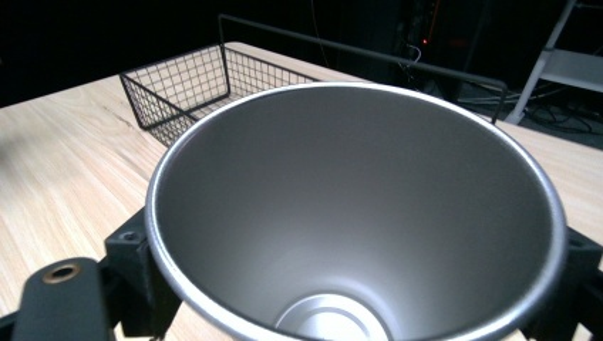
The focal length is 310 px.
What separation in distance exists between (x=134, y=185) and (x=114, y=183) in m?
0.023

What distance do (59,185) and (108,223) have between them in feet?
0.313

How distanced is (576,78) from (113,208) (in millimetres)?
1982

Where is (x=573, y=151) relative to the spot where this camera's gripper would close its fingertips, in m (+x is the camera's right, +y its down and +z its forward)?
(0.313, -0.029, 0.249)

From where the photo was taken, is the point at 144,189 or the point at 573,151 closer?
the point at 144,189

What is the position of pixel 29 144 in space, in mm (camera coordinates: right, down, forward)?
(-343, -33, 387)

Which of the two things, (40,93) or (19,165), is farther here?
(40,93)

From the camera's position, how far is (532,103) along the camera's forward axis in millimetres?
1839

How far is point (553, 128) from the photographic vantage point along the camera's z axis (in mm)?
1667

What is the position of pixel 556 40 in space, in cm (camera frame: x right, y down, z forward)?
(127.5, -64.8, 153.1)

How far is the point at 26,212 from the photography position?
29.4 centimetres

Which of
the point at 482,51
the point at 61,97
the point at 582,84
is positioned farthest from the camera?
the point at 482,51

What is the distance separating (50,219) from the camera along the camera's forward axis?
0.287 metres

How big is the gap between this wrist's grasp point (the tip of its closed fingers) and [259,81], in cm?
44.6

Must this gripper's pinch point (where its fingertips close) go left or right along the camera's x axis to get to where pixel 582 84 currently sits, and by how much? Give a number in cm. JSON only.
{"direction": "right", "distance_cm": 132.2}

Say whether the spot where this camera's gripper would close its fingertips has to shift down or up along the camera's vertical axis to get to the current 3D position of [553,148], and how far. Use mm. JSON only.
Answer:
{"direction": "up", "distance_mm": 33}

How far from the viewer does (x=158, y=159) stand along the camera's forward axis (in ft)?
1.171

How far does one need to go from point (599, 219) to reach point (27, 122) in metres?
0.680

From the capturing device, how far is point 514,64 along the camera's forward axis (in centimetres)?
182.3

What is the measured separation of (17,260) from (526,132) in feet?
1.819

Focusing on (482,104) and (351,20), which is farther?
(482,104)

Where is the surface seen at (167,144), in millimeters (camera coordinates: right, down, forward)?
(-165, -32, 380)

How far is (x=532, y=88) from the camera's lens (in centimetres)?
160.6

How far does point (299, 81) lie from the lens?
20.30 inches

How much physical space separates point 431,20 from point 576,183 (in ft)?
6.098

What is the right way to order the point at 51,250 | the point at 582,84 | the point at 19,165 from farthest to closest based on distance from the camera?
the point at 582,84 > the point at 19,165 > the point at 51,250

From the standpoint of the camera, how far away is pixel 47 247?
0.858 ft
